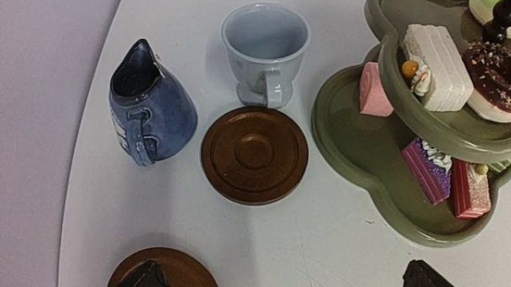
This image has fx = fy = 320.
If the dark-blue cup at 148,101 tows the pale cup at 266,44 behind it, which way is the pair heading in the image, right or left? left
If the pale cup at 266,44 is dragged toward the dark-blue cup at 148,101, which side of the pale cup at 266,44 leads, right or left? left
